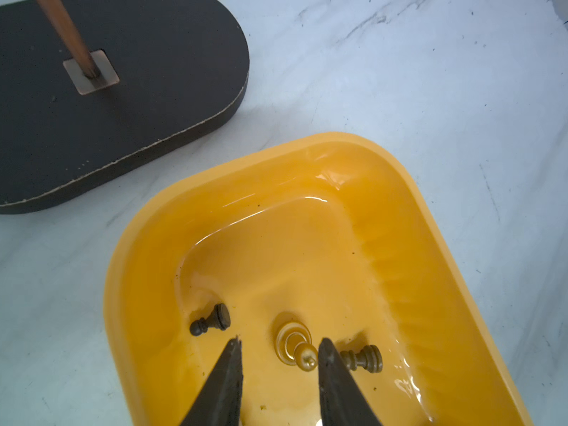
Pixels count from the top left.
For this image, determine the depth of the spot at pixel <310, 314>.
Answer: Estimated at 168 millimeters.
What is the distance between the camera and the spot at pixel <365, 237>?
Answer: 183 millimeters, roughly.
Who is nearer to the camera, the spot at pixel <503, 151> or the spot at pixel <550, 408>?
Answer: The spot at pixel <550, 408> is in front.
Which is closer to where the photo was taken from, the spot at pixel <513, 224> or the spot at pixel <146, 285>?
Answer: It's the spot at pixel <146, 285>.
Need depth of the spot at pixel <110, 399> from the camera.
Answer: I'd say 131 millimeters.
